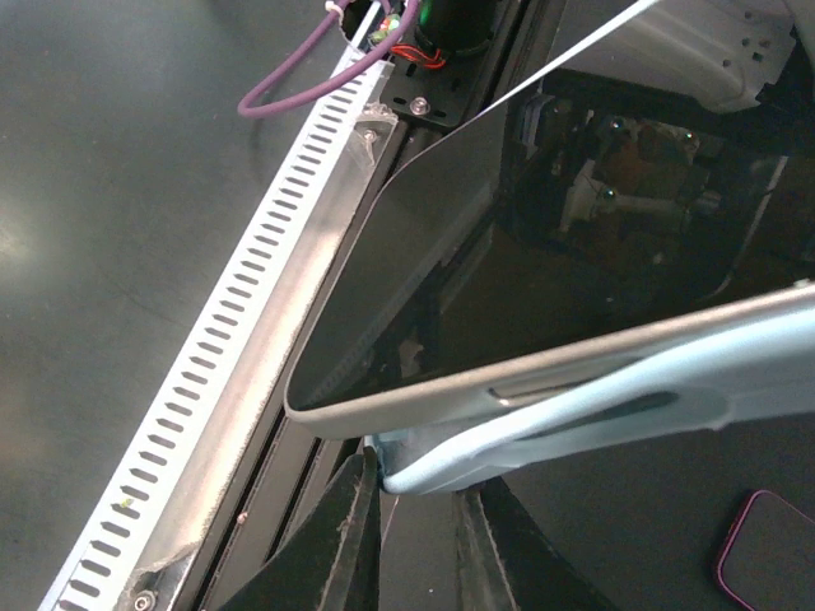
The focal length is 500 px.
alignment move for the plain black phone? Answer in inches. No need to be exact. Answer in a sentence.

Go 9 in right and 8 in down.

